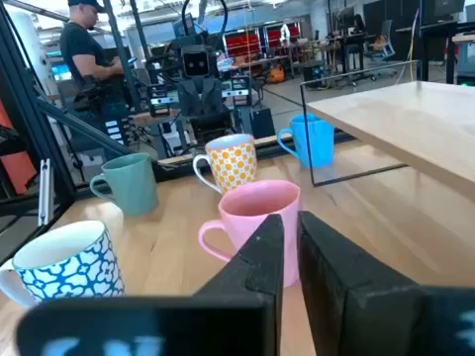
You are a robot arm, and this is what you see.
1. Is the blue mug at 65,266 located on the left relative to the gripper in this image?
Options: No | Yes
Yes
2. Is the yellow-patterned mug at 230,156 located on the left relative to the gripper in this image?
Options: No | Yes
Yes
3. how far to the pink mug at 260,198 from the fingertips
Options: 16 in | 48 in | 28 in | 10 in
10 in
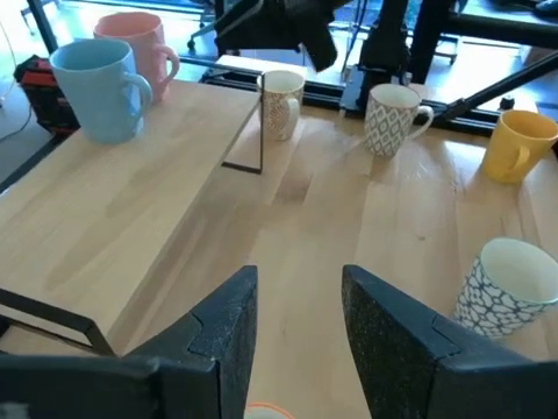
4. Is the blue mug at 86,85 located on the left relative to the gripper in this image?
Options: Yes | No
Yes
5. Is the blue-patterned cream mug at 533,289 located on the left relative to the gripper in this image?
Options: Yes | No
No
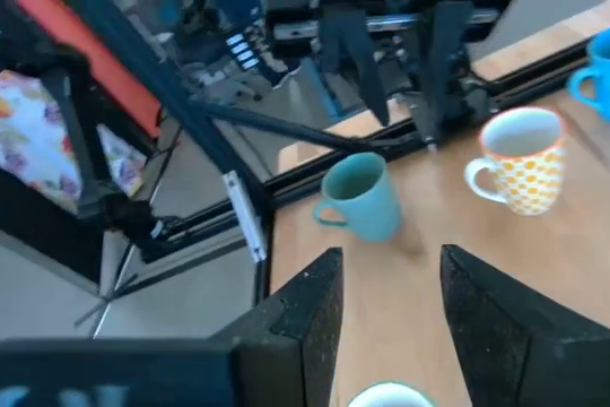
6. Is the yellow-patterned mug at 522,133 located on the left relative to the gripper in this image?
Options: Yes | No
No
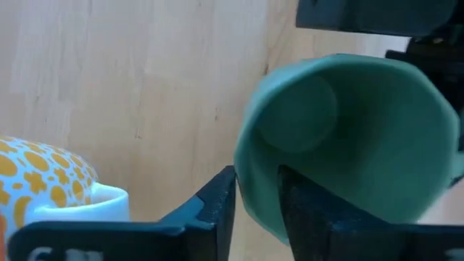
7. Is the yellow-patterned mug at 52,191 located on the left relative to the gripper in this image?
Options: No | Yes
Yes
